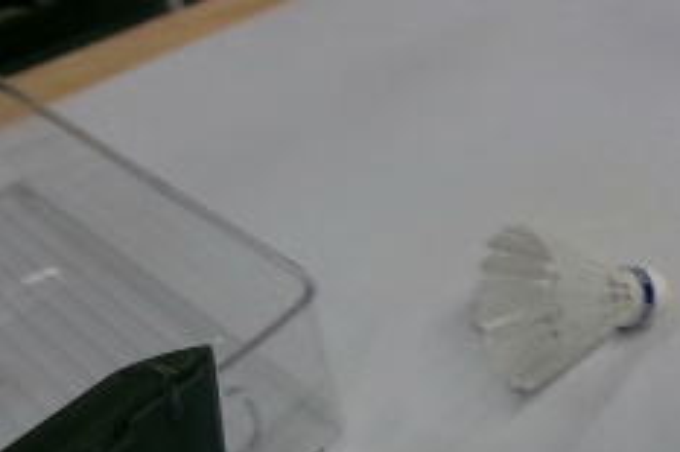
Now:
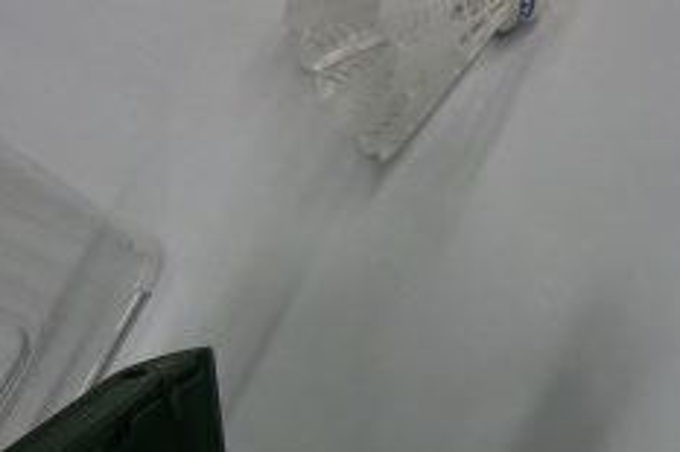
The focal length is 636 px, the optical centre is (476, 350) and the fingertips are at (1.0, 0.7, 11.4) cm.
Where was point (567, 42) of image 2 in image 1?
[672, 343]
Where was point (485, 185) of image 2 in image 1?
[601, 426]
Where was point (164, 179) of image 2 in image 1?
[360, 376]
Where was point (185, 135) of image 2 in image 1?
[382, 351]
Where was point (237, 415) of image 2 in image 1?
out of view
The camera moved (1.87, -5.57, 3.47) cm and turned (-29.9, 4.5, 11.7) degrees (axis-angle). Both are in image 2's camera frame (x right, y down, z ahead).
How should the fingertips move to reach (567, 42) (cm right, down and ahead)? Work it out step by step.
In image 1: (672, 343)
Lens distortion: small
Corrected for the turn = (672, 343) rotated by (29.9, -4.5, -11.7) degrees = (603, -63)
Shift in y = -63 − 42 = -105 px
Pixels from centre = -63 − 350 = -413 px
Depth = (focal length × move down − pixels from centre × move ahead) ÷ shift = (636 × (-5.57) − (-413) × 3.47) ÷ (-105) = (-3542.52 − (-1433.11)) ÷ (-105) = -2109.41 ÷ (-105) = 20.1 cm
Right of the camera = (x − centre x) × depth ÷ focal length = (567 − 476) × 20.1 ÷ 636 = 2.9 cm
Down from the camera = (y − centre y) × depth ÷ focal length = (42 − 350) × 20.1 ÷ 636 = -9.7 cm
From the fingertips = (right, down, depth) − fingertips = (2.9, -9.7, 20.1) − (1.0, 0.7, 11.4) = (1.9, -10.4, 8.7) cm
If I closed now, would that point be between the fingertips? no
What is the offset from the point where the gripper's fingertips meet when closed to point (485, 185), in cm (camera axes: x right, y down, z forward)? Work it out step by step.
In image 1: (601, 426)
Lens distortion: small
Corrected for the turn = (601, 426) rotated by (29.9, -4.5, -11.7) degrees = (535, 57)
Shift in y = 57 − 185 = -128 px
Pixels from centre = 57 − 350 = -293 px
Depth = (focal length × move down − pixels from centre × move ahead) ÷ shift = (636 × (-5.57) − (-293) × 3.47) ÷ (-128) = (-3542.52 − (-1016.71)) ÷ (-128) = -2525.81 ÷ (-128) = 19.7 cm
Right of the camera = (x − centre x) × depth ÷ focal length = (485 − 476) × 19.7 ÷ 636 = 0.3 cm
Down from the camera = (y − centre y) × depth ÷ focal length = (185 − 350) × 19.7 ÷ 636 = -5.1 cm
From the fingertips = (right, down, depth) − fingertips = (0.3, -5.1, 19.7) − (1.0, 0.7, 11.4) = (-0.7, -5.8, 8.3) cm
If I closed now, would that point be between the fingertips? no
